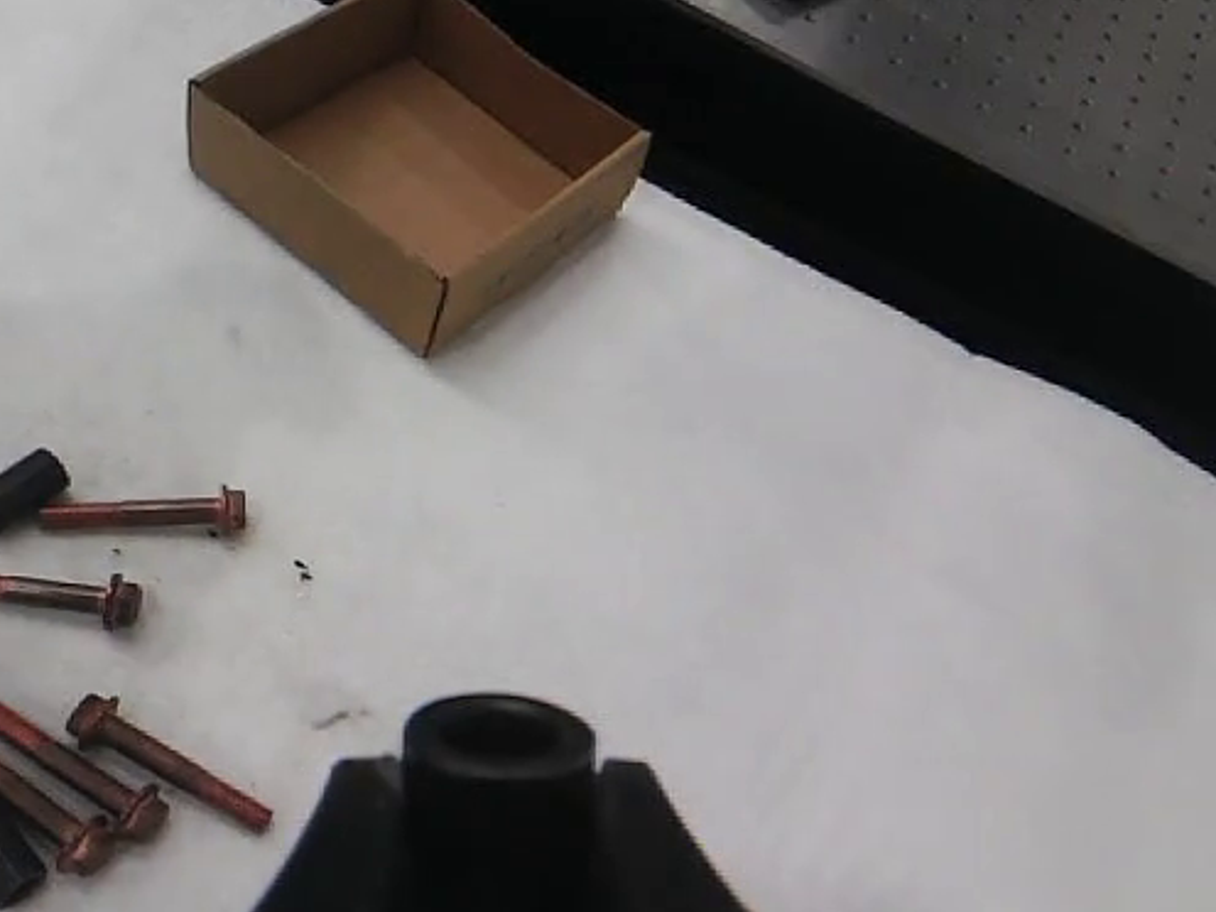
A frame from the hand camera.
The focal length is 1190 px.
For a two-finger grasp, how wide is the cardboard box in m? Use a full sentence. The real width of the cardboard box is roughly 0.160 m.
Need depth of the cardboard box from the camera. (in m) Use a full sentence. The cardboard box appears at a camera distance of 0.496 m.
